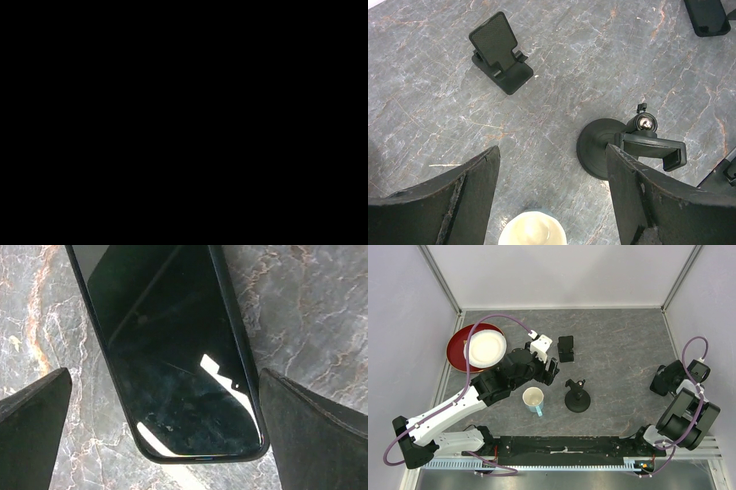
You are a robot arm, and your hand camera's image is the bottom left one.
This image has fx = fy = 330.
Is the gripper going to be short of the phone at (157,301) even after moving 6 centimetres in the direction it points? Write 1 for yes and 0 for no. 0
